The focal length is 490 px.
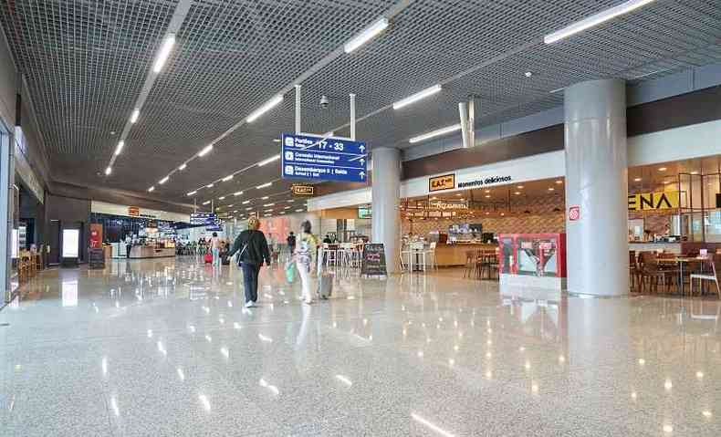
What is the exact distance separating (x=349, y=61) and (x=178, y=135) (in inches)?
283

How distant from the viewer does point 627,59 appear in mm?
8258

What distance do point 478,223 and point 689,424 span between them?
1891 cm

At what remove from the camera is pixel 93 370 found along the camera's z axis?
3996mm

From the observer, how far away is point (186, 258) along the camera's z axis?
30594 millimetres

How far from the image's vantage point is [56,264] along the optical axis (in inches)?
854

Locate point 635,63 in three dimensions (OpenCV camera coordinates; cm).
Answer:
(473, -267, 845)

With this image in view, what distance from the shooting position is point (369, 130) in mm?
13266

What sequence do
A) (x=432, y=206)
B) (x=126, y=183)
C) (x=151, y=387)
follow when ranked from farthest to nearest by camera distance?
(x=126, y=183) > (x=432, y=206) > (x=151, y=387)

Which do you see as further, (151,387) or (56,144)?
(56,144)

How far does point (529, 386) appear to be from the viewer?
11.8 feet

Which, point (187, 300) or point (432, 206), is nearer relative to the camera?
point (187, 300)

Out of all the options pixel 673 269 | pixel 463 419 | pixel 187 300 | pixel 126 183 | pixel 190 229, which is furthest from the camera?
pixel 190 229

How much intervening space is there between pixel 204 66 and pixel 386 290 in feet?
18.5

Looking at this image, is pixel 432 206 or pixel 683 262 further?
pixel 432 206

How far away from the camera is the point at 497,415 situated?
2.98m

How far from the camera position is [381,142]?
1497 cm

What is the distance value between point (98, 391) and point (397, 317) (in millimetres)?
4136

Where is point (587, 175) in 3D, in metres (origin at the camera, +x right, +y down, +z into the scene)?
(4.34, -0.82, 9.41)

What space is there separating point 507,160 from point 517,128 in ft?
2.76

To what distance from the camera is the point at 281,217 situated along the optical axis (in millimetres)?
45125

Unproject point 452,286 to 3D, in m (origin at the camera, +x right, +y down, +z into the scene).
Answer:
(2.10, 1.56, 11.23)

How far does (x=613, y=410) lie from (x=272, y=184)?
22.5 m
